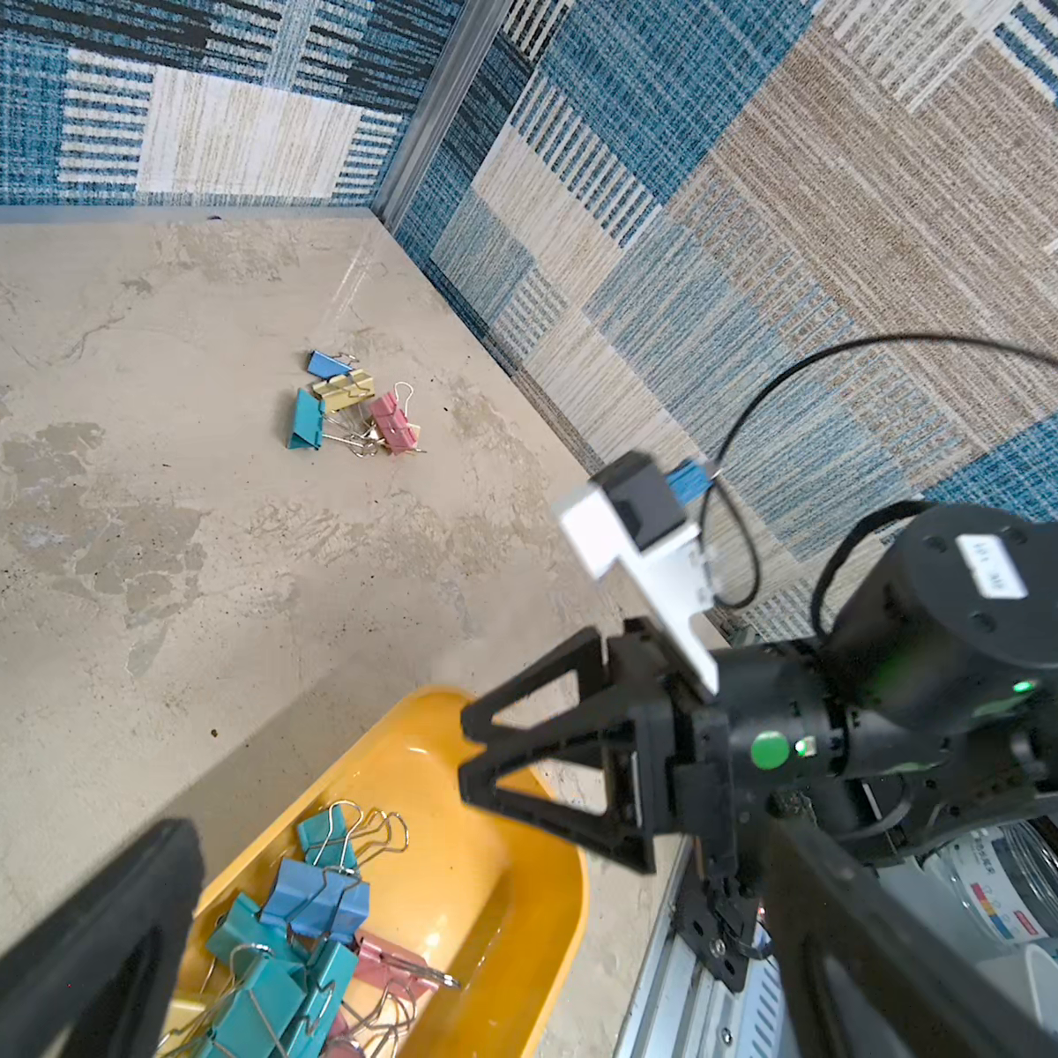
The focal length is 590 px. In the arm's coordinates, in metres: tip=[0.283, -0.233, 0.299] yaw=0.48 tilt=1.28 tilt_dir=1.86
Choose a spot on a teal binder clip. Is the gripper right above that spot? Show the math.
Teal binder clip: at (307, 413)
Going straight down, the gripper lands at: (158, 1020)
Gap right in the picture ≈ -0.021 m, ignoring height (the point only appears right of the landing spot because of the viewpoint)
Gap up in the picture ≈ 0.371 m
Picture right, in the arm's axes = (cos(yaw), sin(yaw)) = (cos(0.48), sin(0.48)) = (0.887, 0.462)
Picture up, in the arm's axes = (-sin(yaw), cos(yaw)) = (-0.462, 0.887)
Move = gap right · picture right + gap up · picture up = -0.021 · (0.887, 0.462) + 0.371 · (-0.462, 0.887) = (-0.190, 0.319) m
New position = tip + move = (0.283, -0.233) + (-0.190, 0.319) = (0.093, 0.086) m
Distance to move = √((-0.190)² + 0.319²) = 0.371 m
Lined up (within 0.02 m)? 0.371 ≥ 0.02, so no
